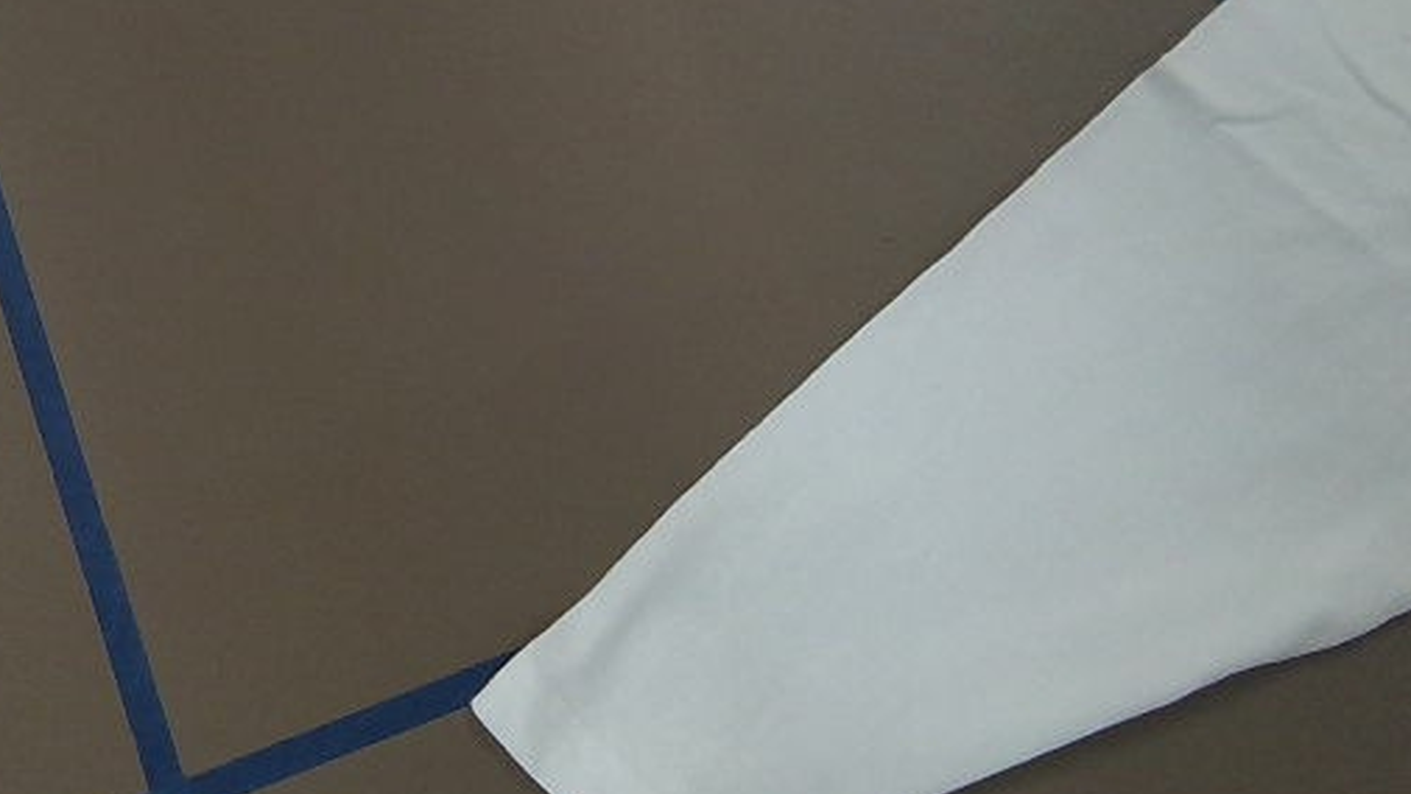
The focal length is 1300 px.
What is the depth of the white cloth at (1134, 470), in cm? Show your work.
True span ≈ 15.3 cm
Opposite edges: (945, 261), (1299, 653)
Span in the image = √((1299 - 945)² + (653 - 261)²) = 528 px
Depth = focal length · true span / span in the image = 1300 · 15.3 / 528 = 37.7 cm
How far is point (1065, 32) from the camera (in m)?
0.427
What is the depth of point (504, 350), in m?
0.396
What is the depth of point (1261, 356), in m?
0.401
